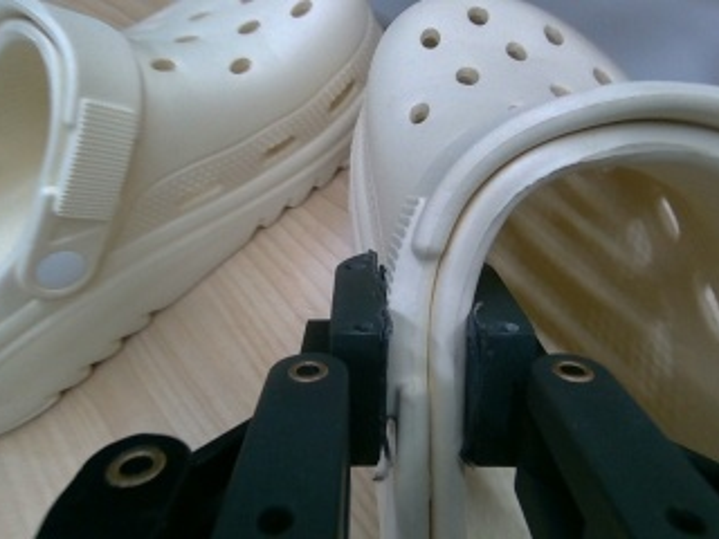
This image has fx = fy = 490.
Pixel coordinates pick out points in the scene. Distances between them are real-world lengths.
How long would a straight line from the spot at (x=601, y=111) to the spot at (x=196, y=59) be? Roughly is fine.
0.14 m.
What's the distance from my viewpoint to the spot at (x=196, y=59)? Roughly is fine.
0.17 m.
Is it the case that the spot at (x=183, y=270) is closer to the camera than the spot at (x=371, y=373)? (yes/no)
No.
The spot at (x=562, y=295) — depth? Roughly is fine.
0.17 m.
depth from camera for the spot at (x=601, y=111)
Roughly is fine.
0.08 m.
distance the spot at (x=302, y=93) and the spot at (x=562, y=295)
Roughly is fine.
0.12 m.
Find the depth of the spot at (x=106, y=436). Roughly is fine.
0.19 m.
